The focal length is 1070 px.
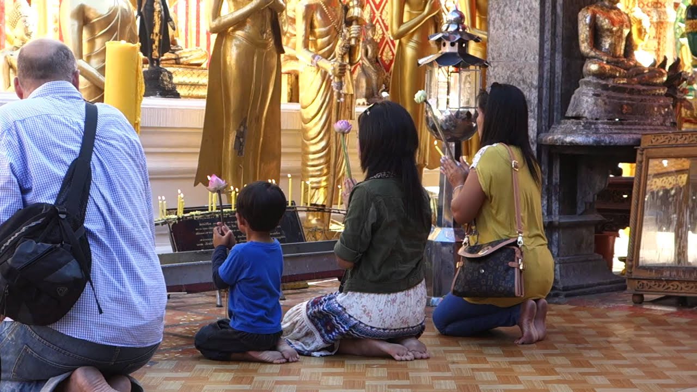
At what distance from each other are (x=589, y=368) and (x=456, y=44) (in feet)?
7.24

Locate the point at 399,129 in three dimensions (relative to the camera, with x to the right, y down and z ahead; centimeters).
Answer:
(22, -28, 450)

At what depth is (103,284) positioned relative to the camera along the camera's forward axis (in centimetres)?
290

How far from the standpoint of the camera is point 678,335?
5355 mm

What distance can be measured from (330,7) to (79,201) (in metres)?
6.09

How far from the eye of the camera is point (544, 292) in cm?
502

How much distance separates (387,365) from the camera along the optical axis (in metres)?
4.49

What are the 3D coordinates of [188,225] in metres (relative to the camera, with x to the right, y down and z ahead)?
(-0.84, 0.15, 5.65)

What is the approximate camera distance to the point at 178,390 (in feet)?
13.1

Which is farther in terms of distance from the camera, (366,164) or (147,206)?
(366,164)

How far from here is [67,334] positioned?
2.88 m

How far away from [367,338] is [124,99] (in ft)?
5.07

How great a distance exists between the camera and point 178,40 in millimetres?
10016

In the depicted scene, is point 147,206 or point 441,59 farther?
point 441,59

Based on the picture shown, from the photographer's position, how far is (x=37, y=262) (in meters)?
2.70

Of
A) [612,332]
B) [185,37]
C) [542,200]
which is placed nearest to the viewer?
[612,332]

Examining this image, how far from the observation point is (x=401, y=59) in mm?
9523

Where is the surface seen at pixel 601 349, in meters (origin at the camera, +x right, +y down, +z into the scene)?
(1.17, 0.71, 4.95)

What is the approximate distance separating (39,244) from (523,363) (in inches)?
97.8

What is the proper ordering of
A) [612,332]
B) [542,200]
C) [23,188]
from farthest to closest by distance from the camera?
[542,200]
[612,332]
[23,188]

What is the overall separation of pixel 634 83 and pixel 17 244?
15.9 feet

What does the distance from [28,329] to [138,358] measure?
0.33 m
